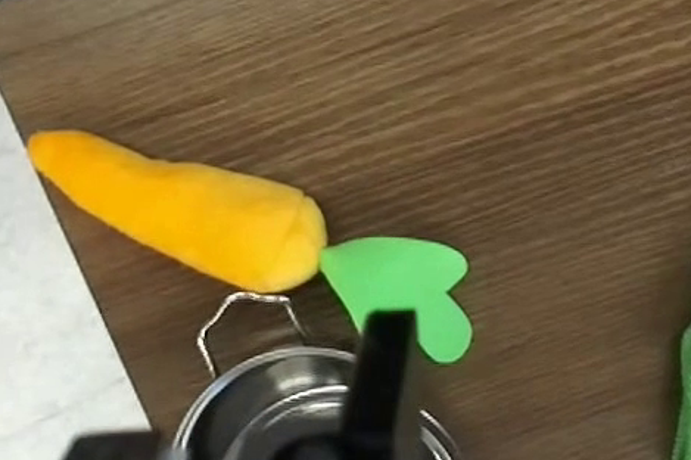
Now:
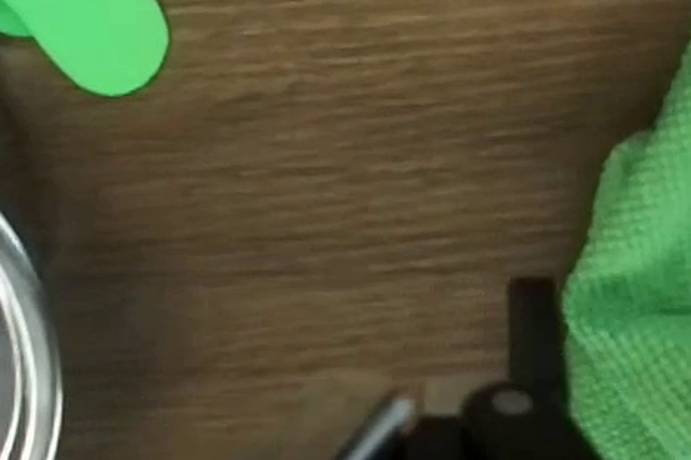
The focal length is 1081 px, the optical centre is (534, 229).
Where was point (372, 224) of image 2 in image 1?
[574, 393]
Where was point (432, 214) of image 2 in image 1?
[601, 381]
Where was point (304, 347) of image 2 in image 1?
out of view
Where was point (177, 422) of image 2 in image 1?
out of view
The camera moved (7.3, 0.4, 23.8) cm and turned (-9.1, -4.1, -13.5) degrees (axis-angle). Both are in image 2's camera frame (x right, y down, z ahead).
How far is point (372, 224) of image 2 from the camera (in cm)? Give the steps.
Same point in image 1: (574, 393)
Lens distortion: small
With the camera's turn undone = (574, 393) rotated by (9.1, 4.1, 13.5) degrees = (631, 236)
Disparity in x = 631 - 372 = 259 px
Pixels from centre = 631 - 534 = 97 px
Depth = (focal length * move right - pixels from centre * move ahead) / disparity = (1081 * 7.3 - 97 * 23.8) / 259 = (7891.3 - 2308.6) / 259 = 5582.7 / 259 = 21.6 cm
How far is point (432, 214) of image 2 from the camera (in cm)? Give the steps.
Same point in image 1: (601, 381)
Lens distortion: small
With the camera's turn undone = (601, 381) rotated by (9.1, 4.1, 13.5) degrees = (660, 231)
Disparity in x = 660 - 432 = 228 px
Pixels from centre = 660 - 534 = 126 px
Depth = (focal length * move right - pixels from centre * move ahead) / disparity = (1081 * 7.3 - 126 * 23.8) / 228 = (7891.3 - 2998.8) / 228 = 4892.5 / 228 = 21.5 cm
